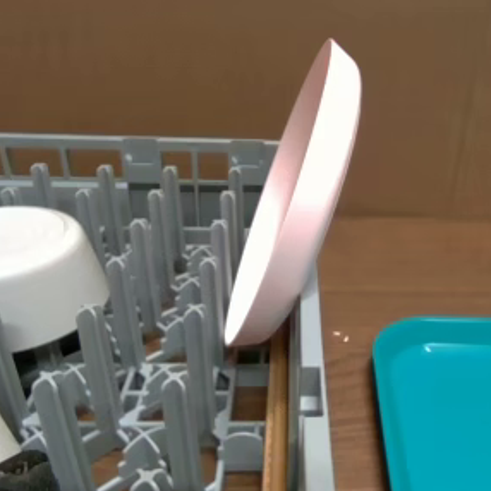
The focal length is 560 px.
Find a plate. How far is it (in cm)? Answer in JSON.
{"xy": [297, 191], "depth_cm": 24.8}
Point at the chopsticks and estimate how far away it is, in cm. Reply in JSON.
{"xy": [273, 438], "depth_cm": 27.2}
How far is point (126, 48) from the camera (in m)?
0.520
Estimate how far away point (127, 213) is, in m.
0.488
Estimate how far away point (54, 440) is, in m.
0.234
